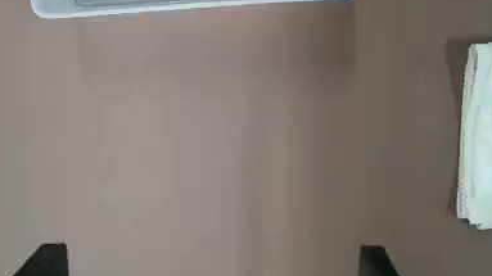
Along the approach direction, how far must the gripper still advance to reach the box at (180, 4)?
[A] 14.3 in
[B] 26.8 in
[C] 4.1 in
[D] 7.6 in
[A] 14.3 in

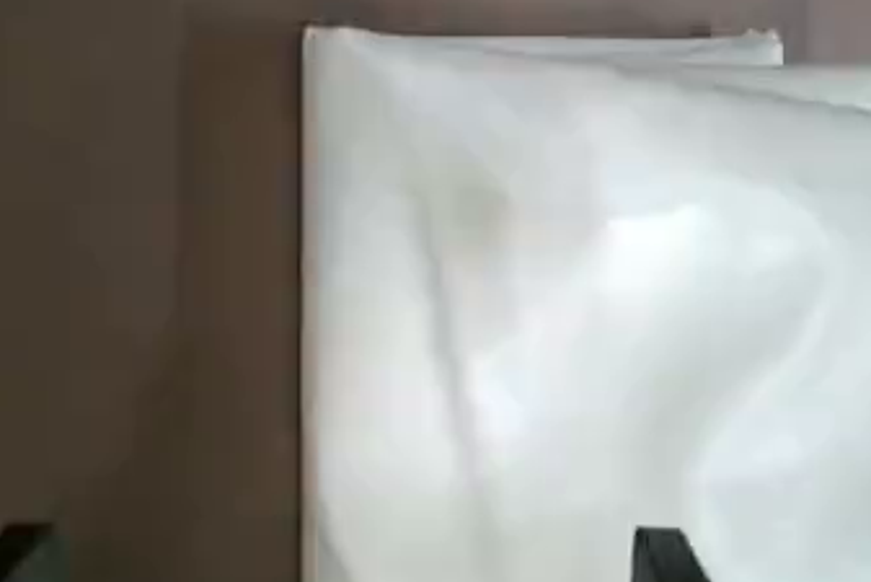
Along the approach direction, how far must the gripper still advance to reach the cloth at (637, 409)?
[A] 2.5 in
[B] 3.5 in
[A] 2.5 in

